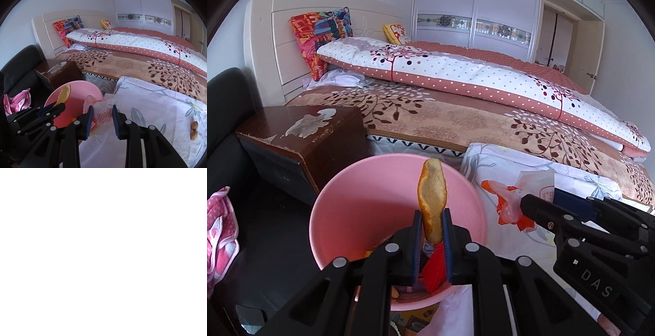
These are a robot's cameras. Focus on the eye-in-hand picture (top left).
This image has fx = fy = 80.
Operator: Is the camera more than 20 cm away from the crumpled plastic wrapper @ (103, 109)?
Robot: No.
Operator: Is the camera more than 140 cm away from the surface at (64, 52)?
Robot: No.
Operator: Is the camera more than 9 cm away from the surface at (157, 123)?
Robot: Yes.
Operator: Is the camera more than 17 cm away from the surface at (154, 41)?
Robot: Yes.
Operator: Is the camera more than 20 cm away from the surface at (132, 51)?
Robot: Yes.
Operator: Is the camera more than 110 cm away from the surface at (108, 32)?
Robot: No.
